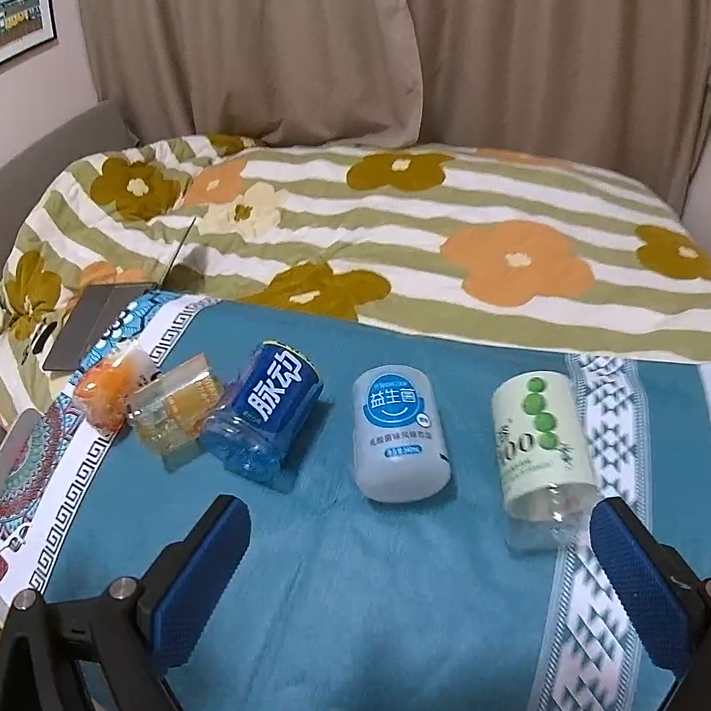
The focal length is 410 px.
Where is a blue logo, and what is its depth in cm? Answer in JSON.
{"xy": [393, 400], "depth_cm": 25.6}
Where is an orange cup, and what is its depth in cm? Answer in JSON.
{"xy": [105, 395], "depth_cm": 28.2}
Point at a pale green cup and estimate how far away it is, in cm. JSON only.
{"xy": [542, 444], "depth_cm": 23.4}
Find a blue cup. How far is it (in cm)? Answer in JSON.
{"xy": [267, 415], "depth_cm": 25.8}
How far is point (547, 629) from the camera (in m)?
0.217
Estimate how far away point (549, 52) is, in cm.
87.9
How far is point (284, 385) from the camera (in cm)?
27.4
